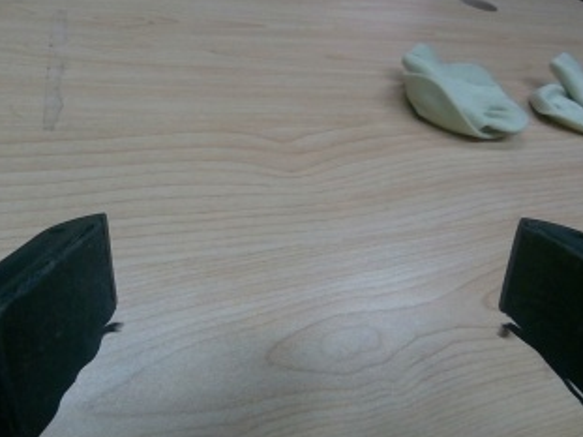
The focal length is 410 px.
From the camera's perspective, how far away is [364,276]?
0.568ft

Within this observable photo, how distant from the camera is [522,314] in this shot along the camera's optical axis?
0.294 ft

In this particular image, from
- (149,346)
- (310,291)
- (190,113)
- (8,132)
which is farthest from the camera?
(190,113)

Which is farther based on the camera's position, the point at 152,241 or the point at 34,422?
the point at 152,241

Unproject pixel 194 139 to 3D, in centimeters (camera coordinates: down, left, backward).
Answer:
(-4.2, 5.2, -21.5)

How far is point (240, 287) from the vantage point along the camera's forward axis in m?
0.157

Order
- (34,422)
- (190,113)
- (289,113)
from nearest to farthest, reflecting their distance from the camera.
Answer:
(34,422), (190,113), (289,113)

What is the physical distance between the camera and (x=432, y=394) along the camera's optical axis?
143 millimetres

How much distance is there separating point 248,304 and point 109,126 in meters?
0.127

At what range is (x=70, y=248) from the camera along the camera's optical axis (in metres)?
0.070

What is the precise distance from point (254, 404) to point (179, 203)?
0.093 meters

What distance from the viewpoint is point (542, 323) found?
8.4 centimetres

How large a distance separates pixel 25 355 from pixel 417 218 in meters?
0.181

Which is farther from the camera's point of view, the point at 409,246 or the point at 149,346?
the point at 409,246

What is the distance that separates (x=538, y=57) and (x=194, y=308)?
0.441 m

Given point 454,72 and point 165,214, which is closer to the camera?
point 165,214

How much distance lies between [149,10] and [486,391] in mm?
343

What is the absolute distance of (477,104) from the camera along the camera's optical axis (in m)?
0.280

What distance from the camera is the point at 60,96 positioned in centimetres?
21.9

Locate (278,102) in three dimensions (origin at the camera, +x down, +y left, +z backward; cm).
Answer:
(-7.4, 0.9, -26.0)

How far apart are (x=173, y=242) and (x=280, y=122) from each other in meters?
0.111

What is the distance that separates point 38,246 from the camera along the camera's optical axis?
70 millimetres

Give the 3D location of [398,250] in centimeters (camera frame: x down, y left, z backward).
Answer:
(1.5, -4.8, -18.8)
